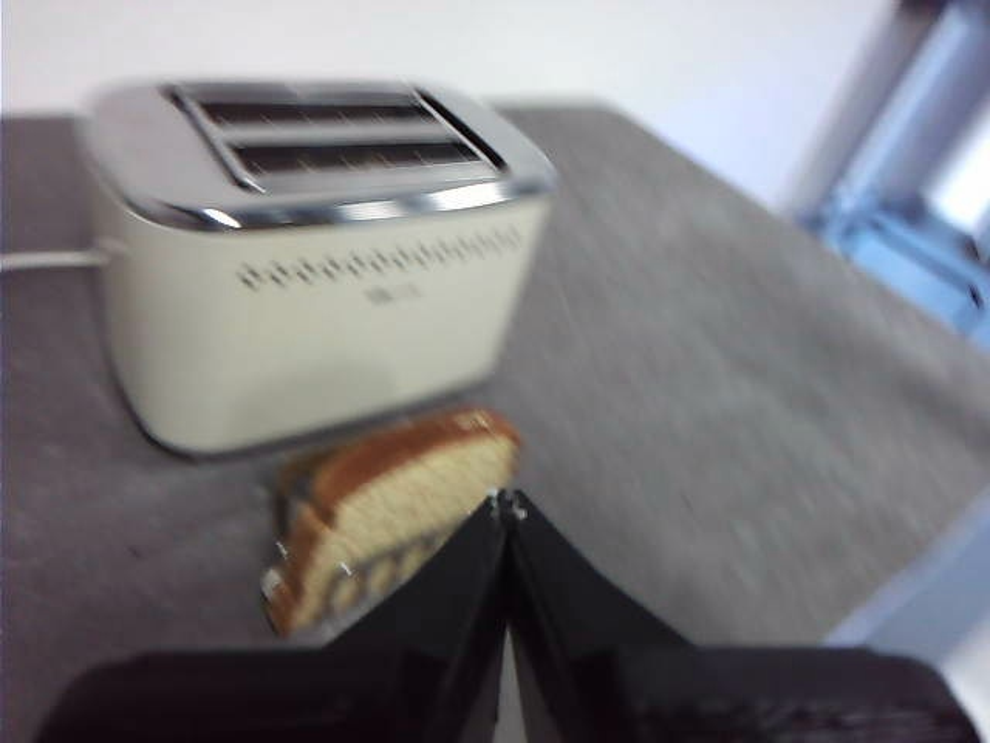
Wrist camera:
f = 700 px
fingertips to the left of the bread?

nope

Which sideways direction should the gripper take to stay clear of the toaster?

right

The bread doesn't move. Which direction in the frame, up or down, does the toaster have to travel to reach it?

down

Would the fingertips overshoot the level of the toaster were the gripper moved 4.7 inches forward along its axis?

nope

